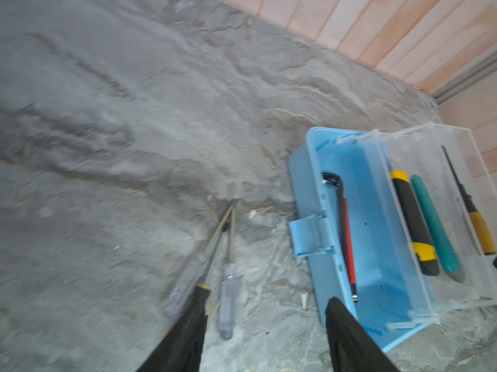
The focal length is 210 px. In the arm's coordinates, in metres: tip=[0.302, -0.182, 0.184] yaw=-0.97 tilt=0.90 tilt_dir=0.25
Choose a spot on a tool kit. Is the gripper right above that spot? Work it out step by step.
Tool kit: pixel (402, 231)
Spot straight below the gripper: (205, 291)
Offset right in the image ≈ 0.240 m
Offset up in the image ≈ 0.065 m
Image right, in the arm's axes = (cos(yaw), sin(yaw)) = (cos(-0.97), sin(-0.97)) = (0.565, -0.825)
Image up, in the arm's axes = (-sin(yaw), cos(yaw)) = (0.825, 0.565)
Move = offset right · image right + offset up · image up = 0.240 · (0.565, -0.825) + 0.065 · (0.825, 0.565) = (0.189, -0.161) m
Goal = tip + move = (0.302, -0.182) + (0.189, -0.161) = (0.491, -0.343) m
Distance to move = √(0.189² + (-0.161)²) = 0.248 m
Lined up (within 0.02 m)? 0.248 ≥ 0.02, so no
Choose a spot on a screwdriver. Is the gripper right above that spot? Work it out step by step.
Screwdriver: pixel (481, 228)
Spot straight below the gripper: (205, 291)
Offset right in the image ≈ 0.344 m
Offset up in the image ≈ 0.070 m
Image right, in the arm's axes = (cos(yaw), sin(yaw)) = (cos(-0.97), sin(-0.97)) = (0.565, -0.825)
Image up, in the arm's axes = (-sin(yaw), cos(yaw)) = (0.825, 0.565)
Move = offset right · image right + offset up · image up = 0.344 · (0.565, -0.825) + 0.070 · (0.825, 0.565) = (0.252, -0.244) m
Goal = tip + move = (0.302, -0.182) + (0.252, -0.244) = (0.554, -0.426) m
Distance to move = √(0.252² + (-0.244)²) = 0.351 m
Lined up (within 0.02 m)? 0.351 ≥ 0.02, so no
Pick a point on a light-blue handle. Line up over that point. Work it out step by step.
Light-blue handle: pixel (444, 247)
Spot straight below the gripper: (205, 291)
Offset right in the image ≈ 0.326 m
Offset up in the image ≈ 0.049 m
Image right, in the arm's axes = (cos(yaw), sin(yaw)) = (cos(-0.97), sin(-0.97)) = (0.565, -0.825)
Image up, in the arm's axes = (-sin(yaw), cos(yaw)) = (0.825, 0.565)
Move = offset right · image right + offset up · image up = 0.326 · (0.565, -0.825) + 0.049 · (0.825, 0.565) = (0.225, -0.241) m
Goal = tip + move = (0.302, -0.182) + (0.225, -0.241) = (0.527, -0.423) m
Distance to move = √(0.225² + (-0.241)²) = 0.330 m
Lined up to begin with (within 0.02 m)? 0.330 ≥ 0.02, so no
